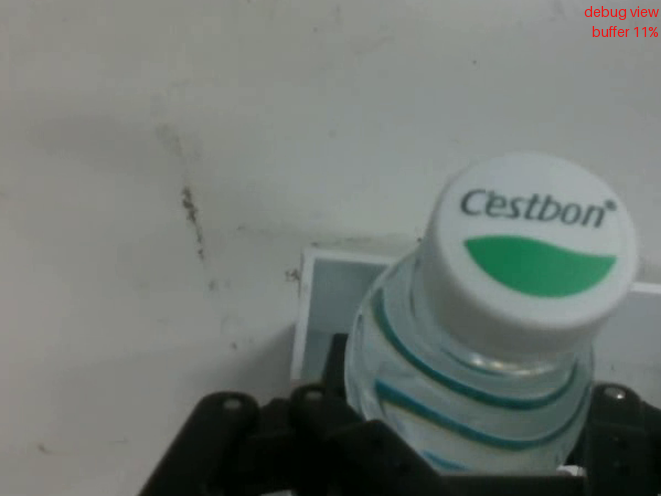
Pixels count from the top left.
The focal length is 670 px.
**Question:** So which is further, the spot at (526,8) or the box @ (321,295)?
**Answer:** spot at (526,8)

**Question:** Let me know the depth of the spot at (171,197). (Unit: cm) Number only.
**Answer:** 31.8

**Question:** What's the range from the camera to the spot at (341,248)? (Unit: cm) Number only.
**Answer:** 31.3

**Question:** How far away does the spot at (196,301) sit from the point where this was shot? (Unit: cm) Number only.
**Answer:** 29.7

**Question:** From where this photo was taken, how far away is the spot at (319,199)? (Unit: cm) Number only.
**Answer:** 32.3

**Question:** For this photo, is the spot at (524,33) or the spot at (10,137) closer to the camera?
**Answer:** spot at (10,137)

